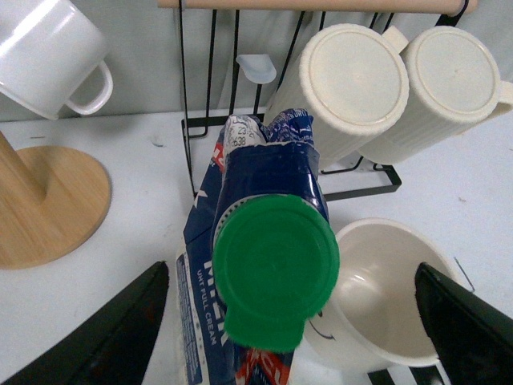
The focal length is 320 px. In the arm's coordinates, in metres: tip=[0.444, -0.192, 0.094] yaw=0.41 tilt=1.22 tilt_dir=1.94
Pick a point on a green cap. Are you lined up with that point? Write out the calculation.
Green cap: pixel (275, 258)
Where the gripper would land, going straight down: (284, 264)
Error right in the image ≈ -0.009 m
Error up in the image ≈ -0.013 m
Image right, in the arm's axes = (cos(yaw), sin(yaw)) = (cos(0.41), sin(0.41)) = (0.917, 0.399)
Image up, in the arm's axes = (-sin(yaw), cos(yaw)) = (-0.399, 0.917)
Move = error right × image right + error up × image up = -0.009 × (0.917, 0.399) + (-0.013) × (-0.399, 0.917) = (-0.003, -0.016) m
Target = tip + move = (0.444, -0.192) + (-0.003, -0.016) = (0.441, -0.208) m
Distance to move = √((-0.003)² + (-0.016)²) = 0.016 m
Lined up (within 0.02 m)? 0.016 < 0.02, so yes
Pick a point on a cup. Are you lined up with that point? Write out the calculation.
Cup: pixel (458, 91)
Where the gripper would land, going straight down: (284, 264)
Error right in the image ≈ 0.130 m
Error up in the image ≈ 0.146 m
Image right, in the arm's axes = (cos(yaw), sin(yaw)) = (cos(0.41), sin(0.41)) = (0.917, 0.399)
Image up, in the arm's axes = (-sin(yaw), cos(yaw)) = (-0.399, 0.917)
Move = error right × image right + error up × image up = 0.130 × (0.917, 0.399) + 0.146 × (-0.399, 0.917) = (0.061, 0.186) m
Target = tip + move = (0.444, -0.192) + (0.061, 0.186) = (0.505, -0.006) m
Distance to move = √(0.061² + 0.186²) = 0.196 m
Lined up (within 0.02 m)? 0.196 ≥ 0.02, so no
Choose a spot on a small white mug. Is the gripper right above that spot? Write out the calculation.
Small white mug: pixel (348, 78)
Where the gripper would land, going straight down: (284, 264)
Error right in the image ≈ 0.047 m
Error up in the image ≈ 0.132 m
Image right, in the arm's axes = (cos(yaw), sin(yaw)) = (cos(0.41), sin(0.41)) = (0.917, 0.399)
Image up, in the arm's axes = (-sin(yaw), cos(yaw)) = (-0.399, 0.917)
Move = error right × image right + error up × image up = 0.047 × (0.917, 0.399) + 0.132 × (-0.399, 0.917) = (-0.010, 0.140) m
Target = tip + move = (0.444, -0.192) + (-0.010, 0.140) = (0.434, -0.052) m
Distance to move = √((-0.010)² + 0.140²) = 0.140 m
Lined up (within 0.02 m)? 0.140 ≥ 0.02, so no
